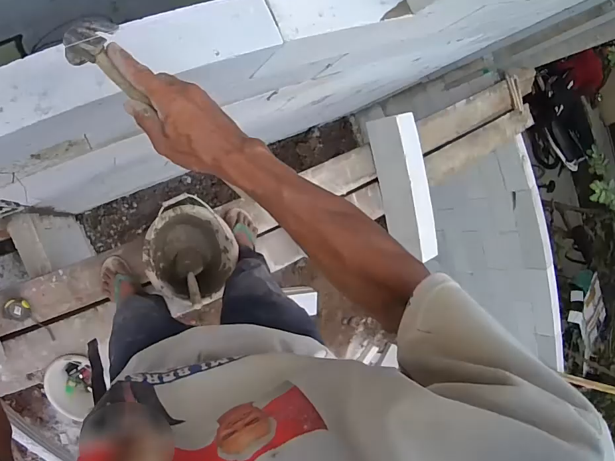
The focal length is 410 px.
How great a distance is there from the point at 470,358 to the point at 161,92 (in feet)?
1.199

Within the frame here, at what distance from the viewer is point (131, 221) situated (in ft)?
9.076

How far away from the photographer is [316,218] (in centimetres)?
40.3

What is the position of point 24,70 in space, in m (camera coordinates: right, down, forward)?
(-0.376, -0.213, 0.425)

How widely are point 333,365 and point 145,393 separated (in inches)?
6.80

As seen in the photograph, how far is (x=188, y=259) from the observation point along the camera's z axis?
4.315ft

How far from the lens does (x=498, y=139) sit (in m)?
2.246

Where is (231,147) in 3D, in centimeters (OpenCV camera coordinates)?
(-7.5, -8.2, 39.7)

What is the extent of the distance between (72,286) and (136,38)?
979 millimetres

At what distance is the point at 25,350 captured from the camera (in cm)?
114.1

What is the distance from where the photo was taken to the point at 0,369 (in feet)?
3.531

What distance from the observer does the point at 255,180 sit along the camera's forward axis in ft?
1.304

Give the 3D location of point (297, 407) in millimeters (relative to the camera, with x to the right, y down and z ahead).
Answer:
(-2, 136, 294)

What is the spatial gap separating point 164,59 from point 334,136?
131.34 inches

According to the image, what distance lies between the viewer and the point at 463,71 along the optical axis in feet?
7.972

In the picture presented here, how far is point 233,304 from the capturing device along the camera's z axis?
79.6 cm

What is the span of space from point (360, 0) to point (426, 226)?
1.099 metres
